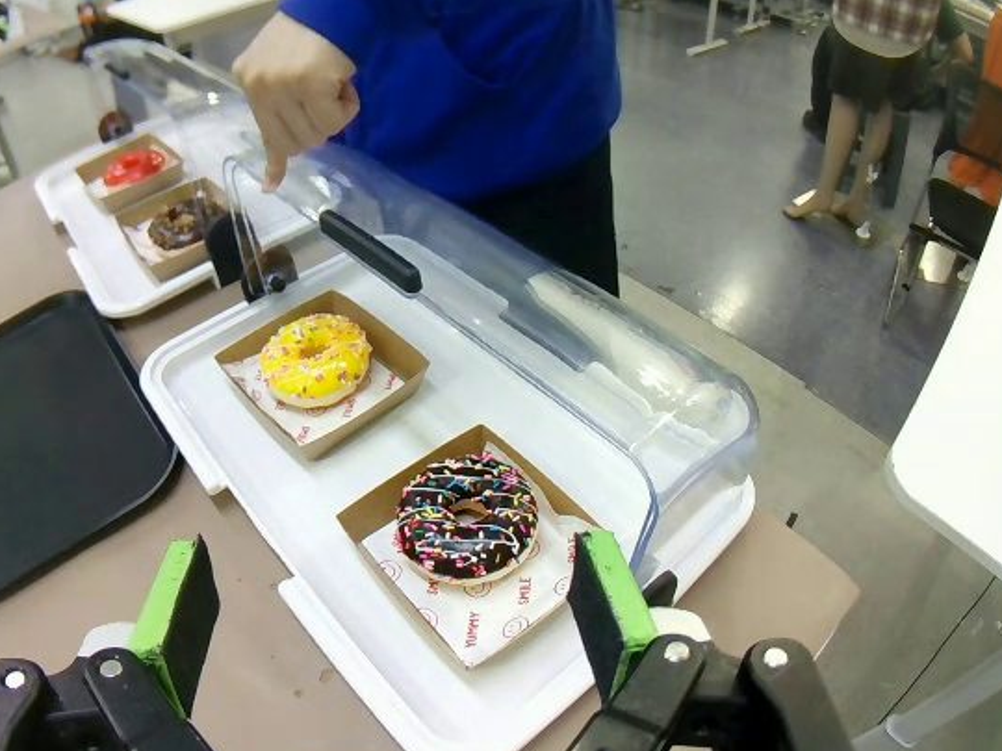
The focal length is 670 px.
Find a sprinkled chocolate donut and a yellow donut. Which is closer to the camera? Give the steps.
Sprinkled chocolate donut: pixel (453, 551), depth: about 40.8 cm
Yellow donut: pixel (316, 356), depth: about 54.8 cm
Compare the depths: 40.8 < 54.8
Closer: sprinkled chocolate donut
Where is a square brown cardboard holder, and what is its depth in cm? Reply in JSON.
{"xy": [394, 353], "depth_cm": 56.6}
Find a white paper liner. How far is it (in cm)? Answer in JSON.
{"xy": [477, 620], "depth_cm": 40.5}
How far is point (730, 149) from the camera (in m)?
2.566
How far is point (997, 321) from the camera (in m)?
0.592
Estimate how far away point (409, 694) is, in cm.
37.2
